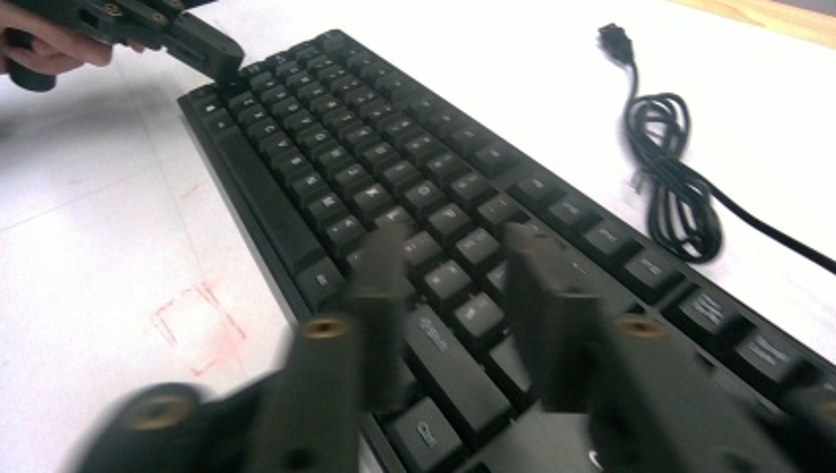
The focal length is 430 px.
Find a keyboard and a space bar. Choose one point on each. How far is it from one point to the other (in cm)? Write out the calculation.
Keyboard: at (346, 154), depth ≈ 21.6 cm
Space bar: at (288, 233), depth ≈ 18.8 cm
Gap across the image ≈ 4.5 cm
Depth gap = 21.6 - 18.8 = 2.8 cm
Total distance = √(gap across the image² + depth gap²) = √(4.5² + 2.8²) = 5.3 cm
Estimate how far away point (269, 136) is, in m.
0.235
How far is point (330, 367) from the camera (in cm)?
6.1
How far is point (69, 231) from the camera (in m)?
0.232
